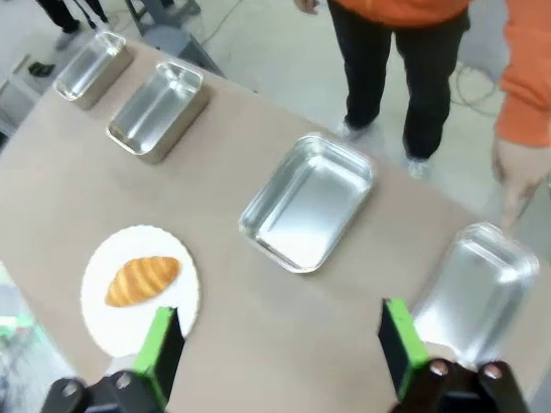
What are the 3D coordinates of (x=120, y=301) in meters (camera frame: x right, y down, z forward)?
(-0.241, 0.149, 0.518)

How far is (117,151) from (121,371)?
630 millimetres

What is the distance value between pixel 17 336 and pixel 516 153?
1.101m

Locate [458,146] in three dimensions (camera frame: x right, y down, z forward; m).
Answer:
(0.816, -0.267, 1.461)

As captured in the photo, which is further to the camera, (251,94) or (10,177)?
(10,177)

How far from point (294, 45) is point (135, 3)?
137.2cm

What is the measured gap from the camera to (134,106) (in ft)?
2.107

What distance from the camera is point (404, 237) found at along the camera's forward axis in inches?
19.77

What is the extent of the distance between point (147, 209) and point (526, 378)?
66.8 centimetres

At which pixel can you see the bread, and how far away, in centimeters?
[144,279], 51.1 centimeters

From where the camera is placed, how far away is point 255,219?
0.526 m

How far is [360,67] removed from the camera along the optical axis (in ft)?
3.683

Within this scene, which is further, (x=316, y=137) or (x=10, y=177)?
(x=10, y=177)

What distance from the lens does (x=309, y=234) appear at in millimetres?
532

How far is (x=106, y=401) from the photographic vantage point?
0.092 m

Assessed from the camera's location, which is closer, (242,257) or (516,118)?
(516,118)

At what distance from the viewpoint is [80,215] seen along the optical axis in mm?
628

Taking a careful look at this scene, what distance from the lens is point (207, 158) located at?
1.998ft
